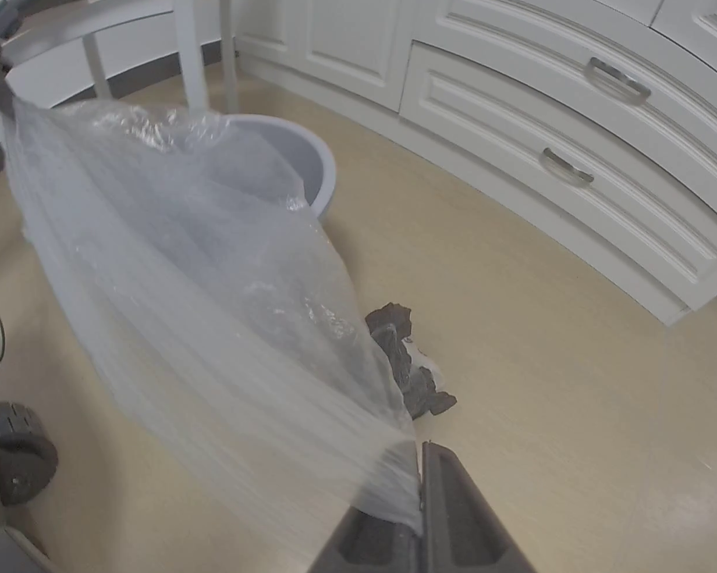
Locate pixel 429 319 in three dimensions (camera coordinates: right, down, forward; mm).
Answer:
(105, 49, 442)

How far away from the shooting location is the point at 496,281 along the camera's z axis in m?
0.492

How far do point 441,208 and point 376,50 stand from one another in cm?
40.8

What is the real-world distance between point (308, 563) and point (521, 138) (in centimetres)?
73.1

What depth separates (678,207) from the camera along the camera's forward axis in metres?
0.326

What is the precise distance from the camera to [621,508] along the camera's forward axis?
26.3cm

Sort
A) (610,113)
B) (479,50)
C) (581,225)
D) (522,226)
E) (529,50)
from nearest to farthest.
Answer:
(610,113) < (529,50) < (479,50) < (581,225) < (522,226)

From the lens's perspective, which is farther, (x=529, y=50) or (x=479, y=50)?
(x=479, y=50)

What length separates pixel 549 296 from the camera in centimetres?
48.0

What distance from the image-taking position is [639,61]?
0.257 metres

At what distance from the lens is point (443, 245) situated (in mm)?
536

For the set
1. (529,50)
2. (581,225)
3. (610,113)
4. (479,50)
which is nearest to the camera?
(610,113)

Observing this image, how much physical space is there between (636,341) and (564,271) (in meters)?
0.207

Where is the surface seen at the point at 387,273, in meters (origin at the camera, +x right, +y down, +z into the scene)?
(0.047, -0.021, 0.489)

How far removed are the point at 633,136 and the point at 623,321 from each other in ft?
1.169

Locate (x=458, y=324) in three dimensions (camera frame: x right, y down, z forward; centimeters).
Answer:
(15.1, 5.8, 43.9)

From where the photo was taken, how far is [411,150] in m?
0.724

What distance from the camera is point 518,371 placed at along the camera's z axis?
0.395 m

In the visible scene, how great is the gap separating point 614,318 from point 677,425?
0.811 feet

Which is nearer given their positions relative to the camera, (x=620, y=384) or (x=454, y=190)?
(x=620, y=384)

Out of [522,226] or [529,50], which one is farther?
[522,226]

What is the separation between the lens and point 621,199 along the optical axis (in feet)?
1.322

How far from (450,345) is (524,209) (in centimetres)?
38.3
